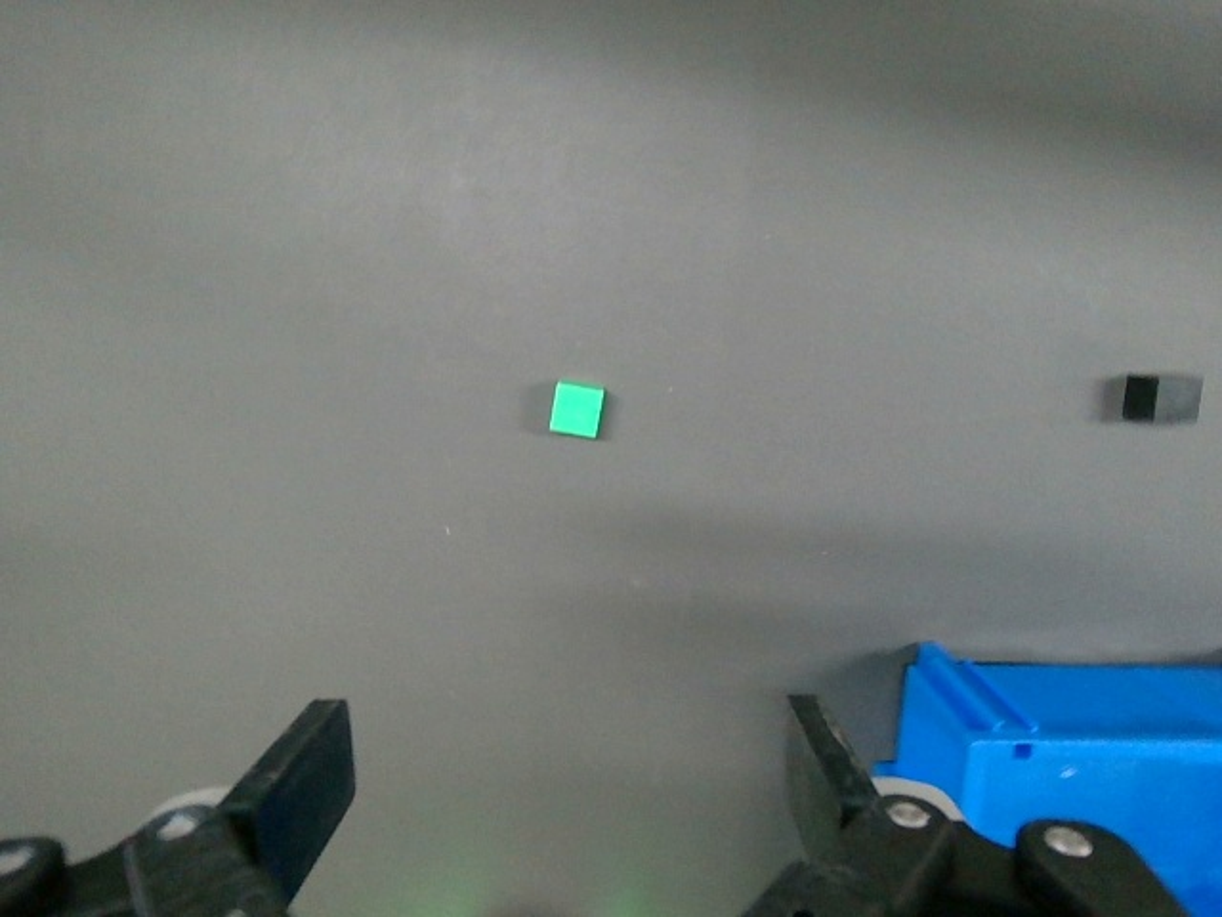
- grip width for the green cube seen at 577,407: 3.8 cm.
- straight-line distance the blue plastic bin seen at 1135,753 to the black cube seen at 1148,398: 26.7 cm.
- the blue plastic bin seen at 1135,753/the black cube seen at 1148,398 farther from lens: The black cube.
